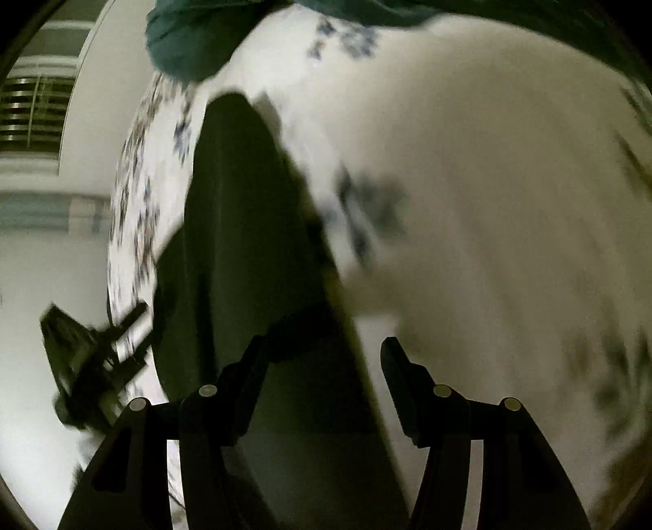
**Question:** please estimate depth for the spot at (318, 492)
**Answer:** 10.7 cm.

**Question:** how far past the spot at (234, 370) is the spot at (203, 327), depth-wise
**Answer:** 8.4 cm.

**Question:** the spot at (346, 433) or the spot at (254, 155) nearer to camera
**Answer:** The spot at (346, 433).

